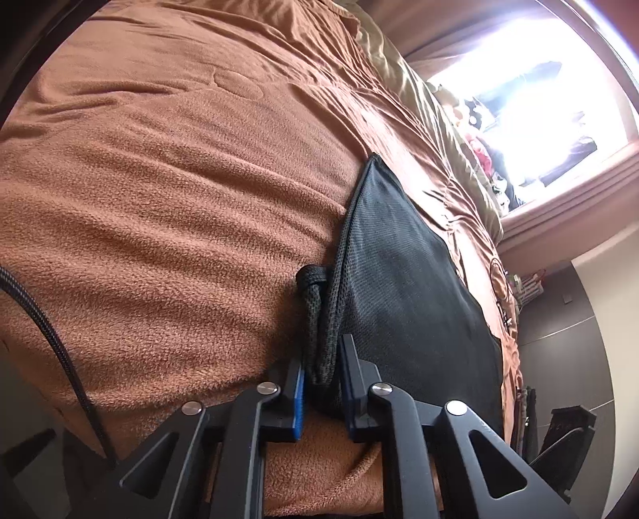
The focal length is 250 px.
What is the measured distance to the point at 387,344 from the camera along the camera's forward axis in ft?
0.494

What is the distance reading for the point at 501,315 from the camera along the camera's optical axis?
27.51 inches

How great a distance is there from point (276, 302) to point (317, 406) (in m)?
0.053

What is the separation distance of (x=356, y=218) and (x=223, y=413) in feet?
0.536

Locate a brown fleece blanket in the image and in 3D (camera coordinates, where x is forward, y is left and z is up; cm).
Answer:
[160, 191], at (9.0, 7.4, 3.9)

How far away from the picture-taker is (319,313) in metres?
0.118

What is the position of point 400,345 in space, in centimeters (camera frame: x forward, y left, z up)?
(16.2, -5.6, -4.8)

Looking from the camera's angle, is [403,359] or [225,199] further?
[403,359]

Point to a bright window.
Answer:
[551,100]

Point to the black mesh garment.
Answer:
[403,287]

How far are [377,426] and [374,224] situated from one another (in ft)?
0.558

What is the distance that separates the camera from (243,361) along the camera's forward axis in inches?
3.69

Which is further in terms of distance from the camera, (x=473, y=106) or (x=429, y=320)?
(x=473, y=106)

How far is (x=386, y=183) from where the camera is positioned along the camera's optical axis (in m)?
0.277

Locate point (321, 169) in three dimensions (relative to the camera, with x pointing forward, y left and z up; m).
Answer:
(0.200, 0.000, 0.094)

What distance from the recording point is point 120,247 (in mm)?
70

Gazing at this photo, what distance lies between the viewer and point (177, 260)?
87 mm

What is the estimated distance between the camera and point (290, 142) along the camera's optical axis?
18.4cm

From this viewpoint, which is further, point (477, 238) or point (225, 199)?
point (477, 238)

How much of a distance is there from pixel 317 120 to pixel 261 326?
0.787ft
